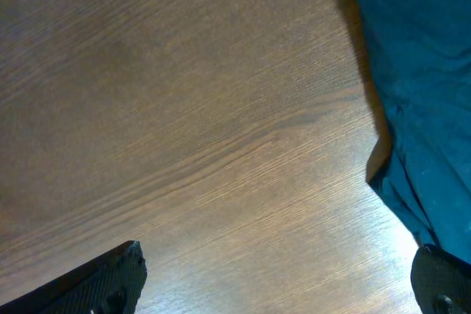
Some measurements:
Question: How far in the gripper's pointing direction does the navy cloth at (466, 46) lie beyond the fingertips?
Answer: 20.9 centimeters

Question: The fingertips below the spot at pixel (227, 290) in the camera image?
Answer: no

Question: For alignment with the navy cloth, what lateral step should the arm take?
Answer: 17.1 centimeters right

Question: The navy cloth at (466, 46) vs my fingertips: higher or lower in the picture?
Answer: higher

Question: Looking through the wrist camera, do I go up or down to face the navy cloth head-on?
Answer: up

